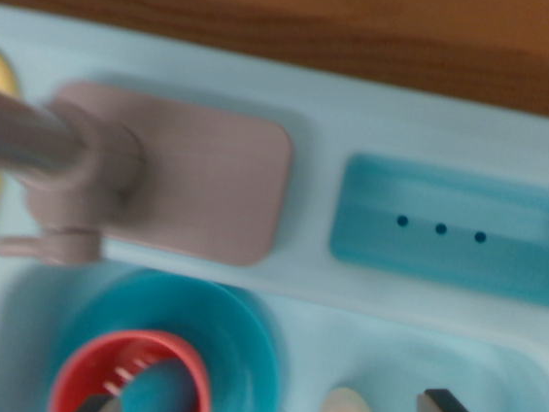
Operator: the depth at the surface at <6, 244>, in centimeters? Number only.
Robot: 16.8
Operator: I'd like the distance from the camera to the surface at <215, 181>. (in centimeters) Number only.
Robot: 19.4
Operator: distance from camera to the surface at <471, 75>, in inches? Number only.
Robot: 12.0
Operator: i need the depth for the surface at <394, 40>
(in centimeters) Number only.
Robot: 30.6
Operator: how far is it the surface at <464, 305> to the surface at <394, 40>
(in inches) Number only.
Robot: 6.1
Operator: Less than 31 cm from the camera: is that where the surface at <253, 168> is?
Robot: yes
